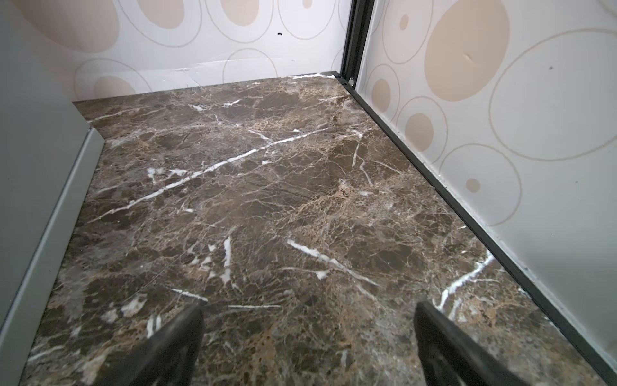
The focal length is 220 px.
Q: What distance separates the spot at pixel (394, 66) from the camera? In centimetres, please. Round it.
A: 37
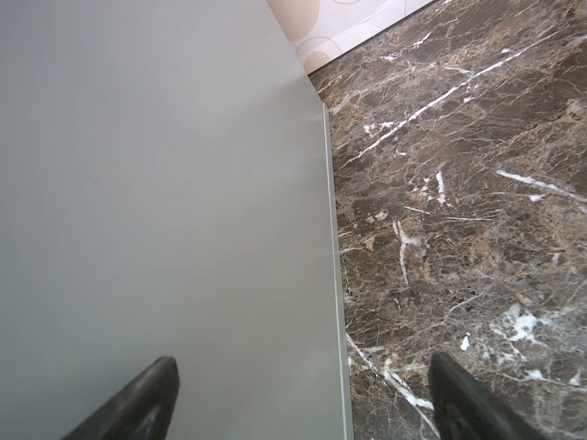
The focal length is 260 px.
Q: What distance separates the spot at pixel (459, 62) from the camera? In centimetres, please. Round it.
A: 34
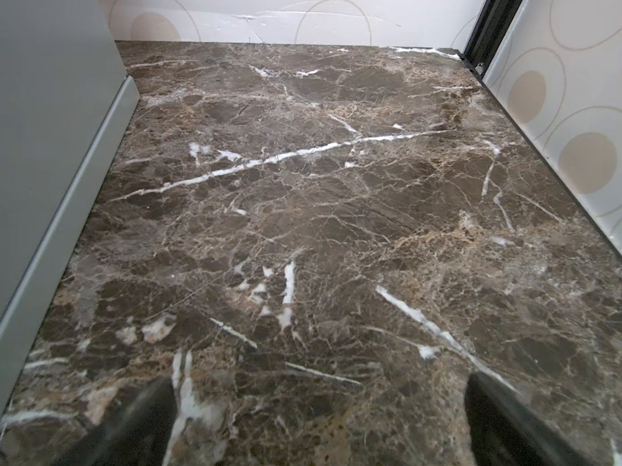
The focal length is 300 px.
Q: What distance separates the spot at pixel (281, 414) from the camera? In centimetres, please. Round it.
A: 14
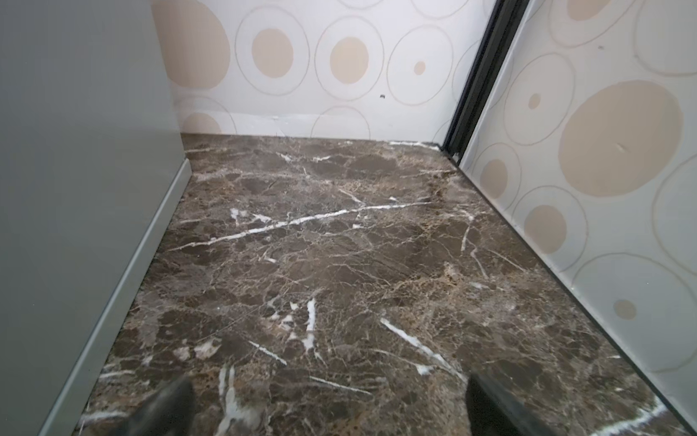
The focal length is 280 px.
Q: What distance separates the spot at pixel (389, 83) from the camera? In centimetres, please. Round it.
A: 46
